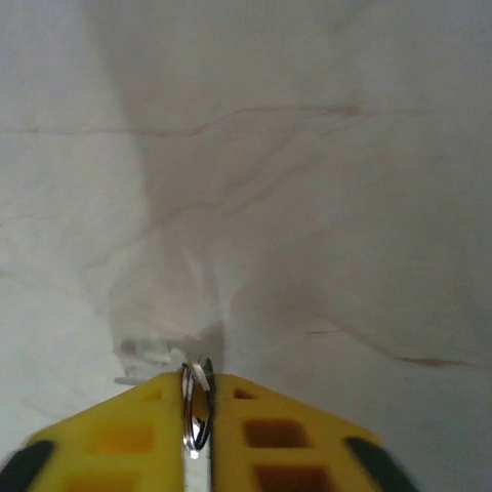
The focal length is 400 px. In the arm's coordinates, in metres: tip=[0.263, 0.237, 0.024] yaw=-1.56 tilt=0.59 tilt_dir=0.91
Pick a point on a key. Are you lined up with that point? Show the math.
Key: at (195, 398)
Where the gripper would land: (224, 375)
Gap right in the image ≈ 0.001 m
Gap up in the image ≈ 0.002 m
Image right, in the arm's axes = (cos(yaw), sin(yaw)) = (cos(-1.56), sin(-1.56)) = (0.011, -1.000)
Image up, in the arm's axes = (-sin(yaw), cos(yaw)) = (1.000, 0.011)
Move = gap right × image right + gap up × image up = 0.001 × (0.011, -1.000) + 0.002 × (1.000, 0.011) = (0.002, -0.001) m
Target = tip + move = (0.263, 0.237) + (0.002, -0.001) = (0.265, 0.236) m
Distance to move = √(0.002² + (-0.001)²) = 0.002 m
Lined up (within 0.02 m)? 0.002 < 0.02, so yes
